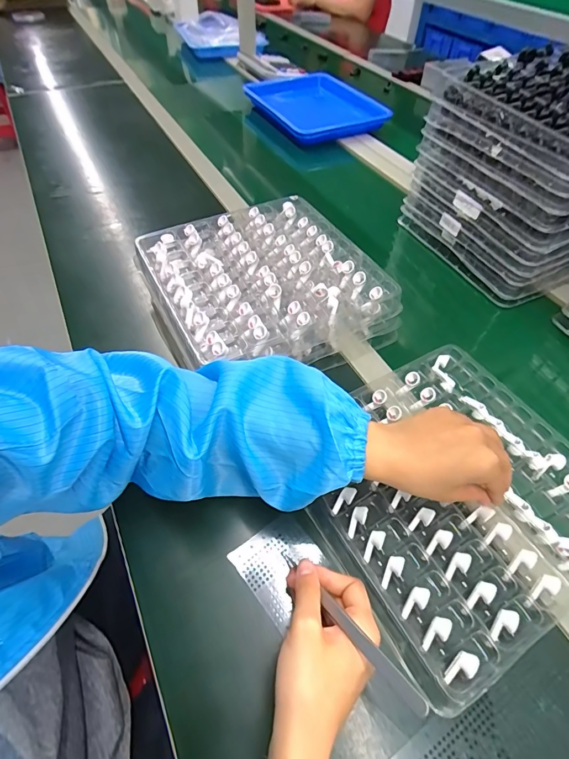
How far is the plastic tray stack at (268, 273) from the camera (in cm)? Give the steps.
Endpoints: (169, 347), (399, 286)
Real size ≈ 31.2 cm
Size in the image = √((399 - 169)² + (347 - 286)²) = 238 px
Focal length ≈ 390 px
Depth = focal length · real size / size in the image = 390 · 31.2 / 238 = 51.1 cm
